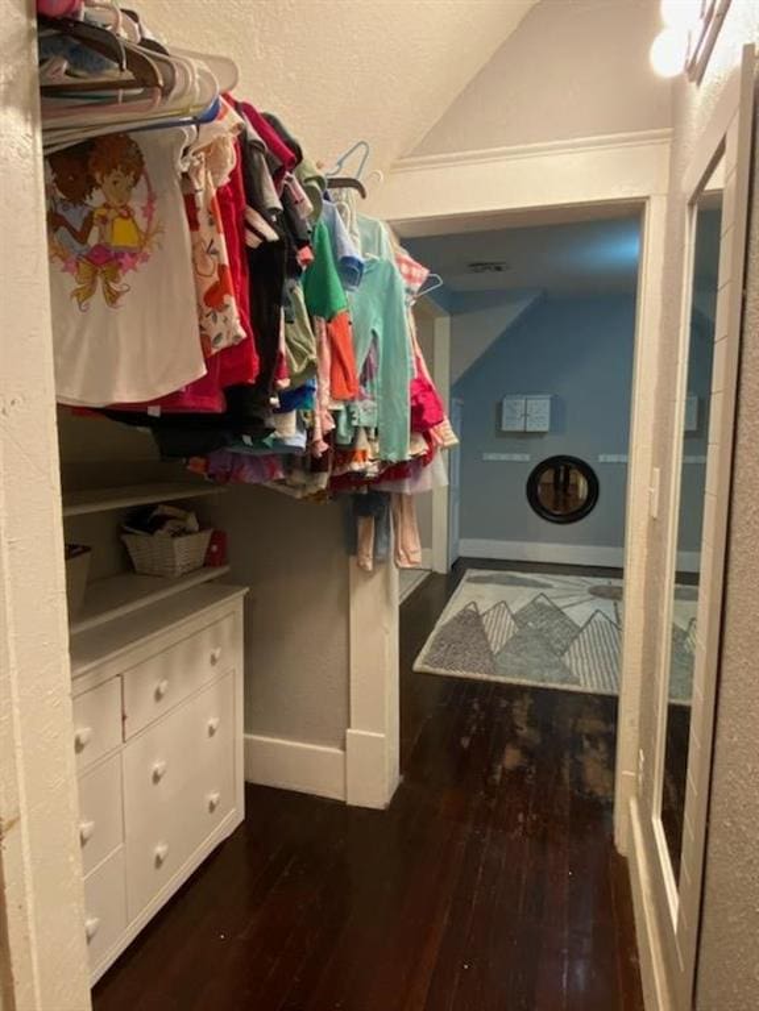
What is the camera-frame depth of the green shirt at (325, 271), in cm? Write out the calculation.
Edges: (317, 220), (340, 313)
Actual size parallel to the image plane ≈ 20.1 cm
Apparent size = √((340 - 317)² + (313 - 220)²) = 96 px
Focal length ≈ 600 px
Depth = focal length · actual size / apparent size = 600 · 20.1 / 96 = 125.6 cm
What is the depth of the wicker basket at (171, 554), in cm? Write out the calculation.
Edges: (122, 542), (210, 541)
Actual size parallel to the image plane ≈ 28.9 cm
Apparent size = √((210 - 122)² + (542 - 541)²) = 88 px
Depth = focal length · actual size / apparent size = 600 · 28.9 / 88 = 197.0 cm
